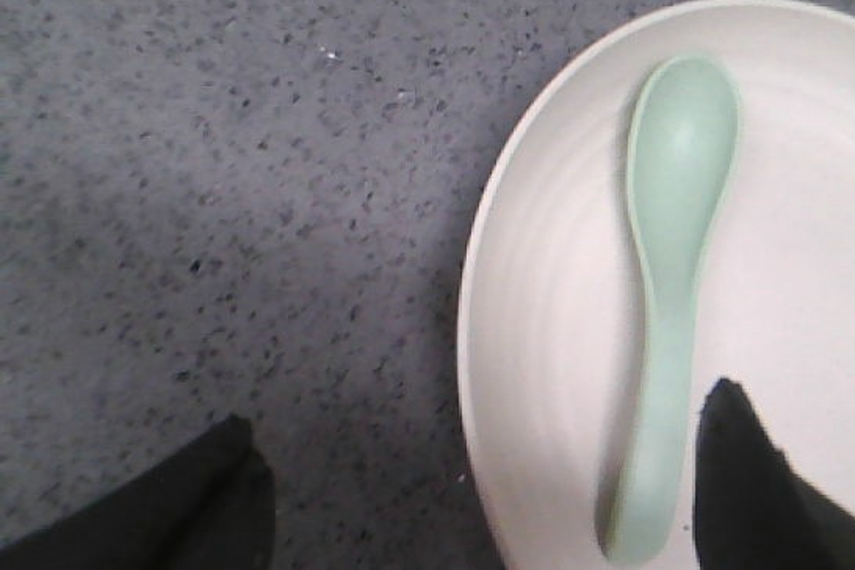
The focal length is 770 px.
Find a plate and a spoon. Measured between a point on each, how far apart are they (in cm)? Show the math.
Plate: at (805, 320), depth ~ 25.7 cm
Spoon: at (683, 129), depth ~ 23.4 cm
Gap in the image plane ~ 7.4 cm
Depth gap = 25.7 - 23.4 = 2.3 cm
Straight-line distance = sqrt(gap in the image plane**2 + depth gap**2) = sqrt(7.4**2 + 2.3**2) = 7.7 cm
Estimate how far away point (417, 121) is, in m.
0.23
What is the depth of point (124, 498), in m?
0.08
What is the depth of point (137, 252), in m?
0.20
